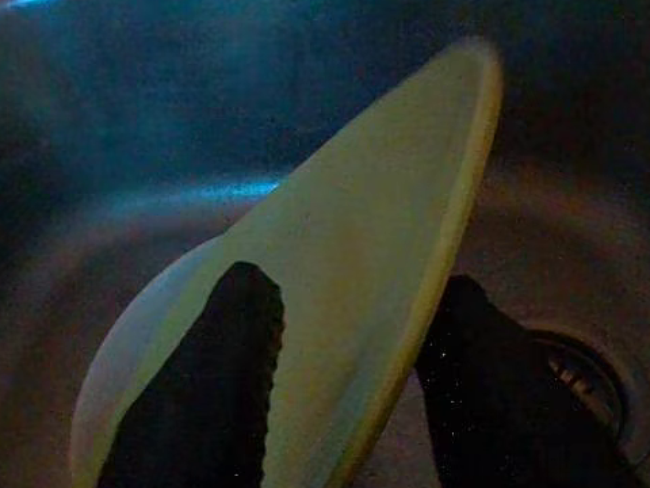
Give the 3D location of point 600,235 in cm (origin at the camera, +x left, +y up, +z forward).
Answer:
(-17.1, 0.6, 34.1)

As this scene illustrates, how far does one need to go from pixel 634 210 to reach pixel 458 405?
1.015 ft

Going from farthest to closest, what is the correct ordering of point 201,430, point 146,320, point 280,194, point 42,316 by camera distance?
point 42,316 → point 146,320 → point 280,194 → point 201,430

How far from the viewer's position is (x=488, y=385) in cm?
6.9

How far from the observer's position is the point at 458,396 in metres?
0.075

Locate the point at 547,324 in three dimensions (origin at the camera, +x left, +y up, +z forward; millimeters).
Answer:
(-132, -48, 326)

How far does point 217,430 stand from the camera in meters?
0.062

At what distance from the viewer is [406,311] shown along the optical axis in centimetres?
8.1

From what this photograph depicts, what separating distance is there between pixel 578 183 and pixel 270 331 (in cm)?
32.1

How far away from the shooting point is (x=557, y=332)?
0.322m

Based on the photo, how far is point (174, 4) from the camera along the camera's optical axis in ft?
1.014

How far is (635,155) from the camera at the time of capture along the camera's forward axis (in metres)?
0.316

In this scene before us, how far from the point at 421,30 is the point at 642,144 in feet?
0.457

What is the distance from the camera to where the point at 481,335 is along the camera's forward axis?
0.248 ft

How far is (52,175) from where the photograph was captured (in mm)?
357

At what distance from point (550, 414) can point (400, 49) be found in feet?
0.944

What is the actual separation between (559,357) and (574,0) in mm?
195

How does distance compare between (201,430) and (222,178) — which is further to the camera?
(222,178)

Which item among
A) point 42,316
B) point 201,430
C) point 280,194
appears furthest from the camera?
point 42,316

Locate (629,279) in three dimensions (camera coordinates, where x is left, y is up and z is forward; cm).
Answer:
(-17.9, -2.1, 32.5)

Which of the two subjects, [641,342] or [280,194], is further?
[641,342]

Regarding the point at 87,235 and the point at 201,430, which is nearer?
the point at 201,430

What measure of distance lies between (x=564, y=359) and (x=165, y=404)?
0.991 feet
